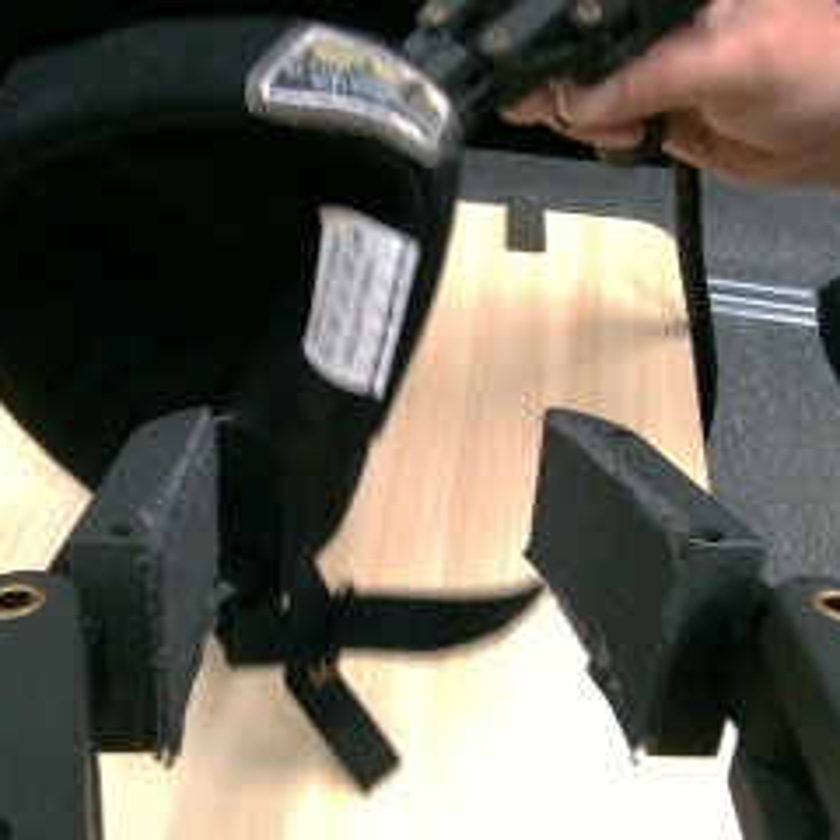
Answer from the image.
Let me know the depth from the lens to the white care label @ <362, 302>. It's 17.9 cm away.
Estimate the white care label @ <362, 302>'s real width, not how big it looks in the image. 2.3 cm or so.
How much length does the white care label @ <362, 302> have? About 4.0 cm, I think.
